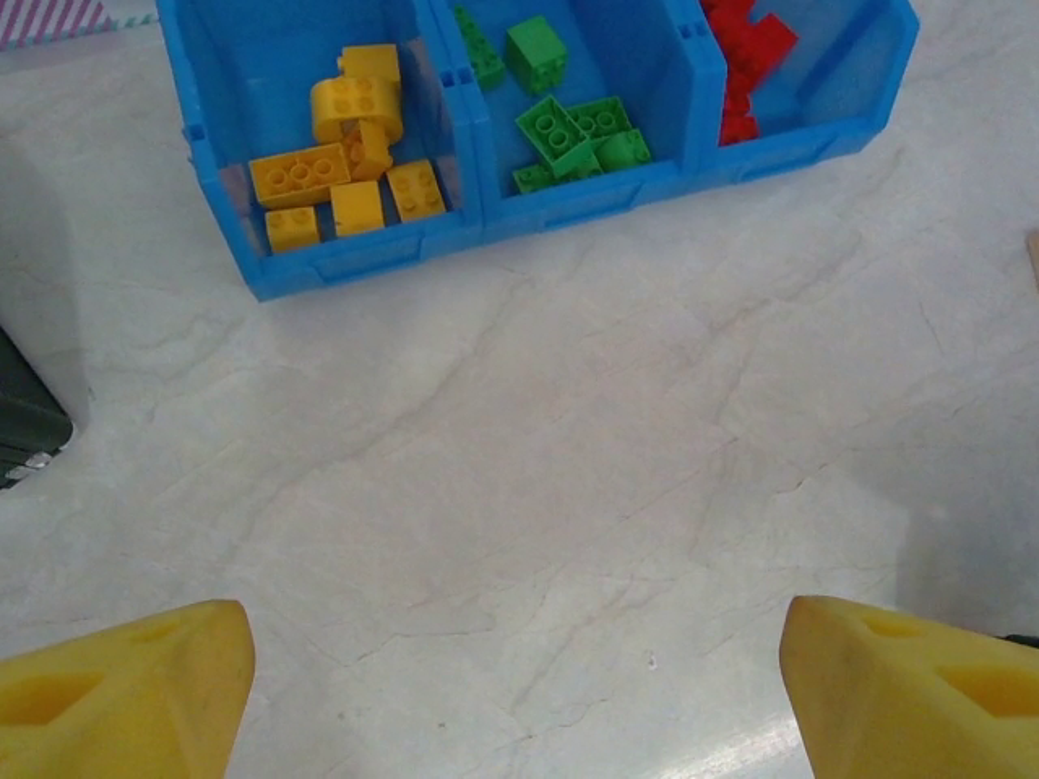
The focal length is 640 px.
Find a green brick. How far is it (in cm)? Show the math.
Location: (536, 52)
Edge pixels: (510, 69), (562, 43)
Size in the image = √((562 - 510)² + (69 - 43)²) = 58 px
True size ≈ 4.3 cm
Distance = focal length · true size / size in the image = 640 · 4.3 / 58 = 47.4 cm
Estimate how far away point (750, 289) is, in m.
0.477
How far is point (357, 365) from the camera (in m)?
0.435
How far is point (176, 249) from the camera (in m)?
0.444
